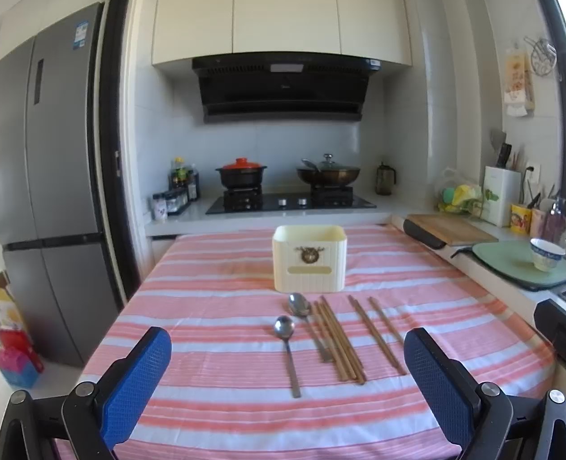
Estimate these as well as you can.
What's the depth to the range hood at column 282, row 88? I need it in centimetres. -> 131.6 cm
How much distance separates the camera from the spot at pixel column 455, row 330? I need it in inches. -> 17.1 in
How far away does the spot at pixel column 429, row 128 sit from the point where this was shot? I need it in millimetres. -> 1104 mm
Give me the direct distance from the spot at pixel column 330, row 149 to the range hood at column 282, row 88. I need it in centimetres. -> 47.2 cm
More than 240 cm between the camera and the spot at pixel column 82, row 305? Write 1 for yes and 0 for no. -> 0
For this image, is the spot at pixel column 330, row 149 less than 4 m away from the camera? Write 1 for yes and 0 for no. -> 1
